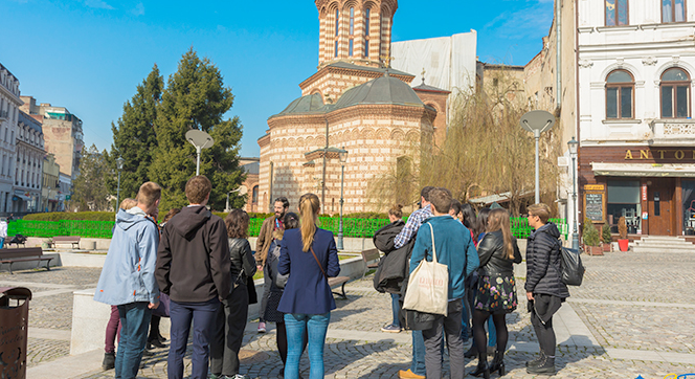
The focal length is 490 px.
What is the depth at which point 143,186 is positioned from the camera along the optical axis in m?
4.50

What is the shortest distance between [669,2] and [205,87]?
25972 mm

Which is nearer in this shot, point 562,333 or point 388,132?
point 562,333

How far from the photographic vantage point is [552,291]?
16.6ft

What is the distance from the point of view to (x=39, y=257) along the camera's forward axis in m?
14.8

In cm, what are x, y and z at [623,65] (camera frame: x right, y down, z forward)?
(1297, -584, 2311)

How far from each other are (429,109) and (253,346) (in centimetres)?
2917

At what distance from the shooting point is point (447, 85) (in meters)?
51.9

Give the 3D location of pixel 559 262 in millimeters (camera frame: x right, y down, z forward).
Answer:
(2204, 755, 5142)

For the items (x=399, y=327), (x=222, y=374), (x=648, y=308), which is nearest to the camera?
(x=222, y=374)

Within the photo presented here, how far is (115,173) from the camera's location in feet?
114

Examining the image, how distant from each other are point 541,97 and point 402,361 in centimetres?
3244

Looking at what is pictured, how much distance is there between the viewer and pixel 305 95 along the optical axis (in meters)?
42.1

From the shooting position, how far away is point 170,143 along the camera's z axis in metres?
31.0

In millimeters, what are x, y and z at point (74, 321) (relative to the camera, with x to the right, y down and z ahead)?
(-3287, 1594, 5897)

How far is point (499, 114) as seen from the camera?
22607 mm

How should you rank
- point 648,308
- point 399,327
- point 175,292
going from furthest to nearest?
point 648,308 > point 399,327 > point 175,292

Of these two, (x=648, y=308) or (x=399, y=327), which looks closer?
(x=399, y=327)

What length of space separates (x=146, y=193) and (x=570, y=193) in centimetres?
2194

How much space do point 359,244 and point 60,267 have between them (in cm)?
1116

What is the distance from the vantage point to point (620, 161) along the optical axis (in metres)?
22.8

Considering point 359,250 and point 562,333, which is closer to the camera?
point 562,333

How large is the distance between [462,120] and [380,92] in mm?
12650
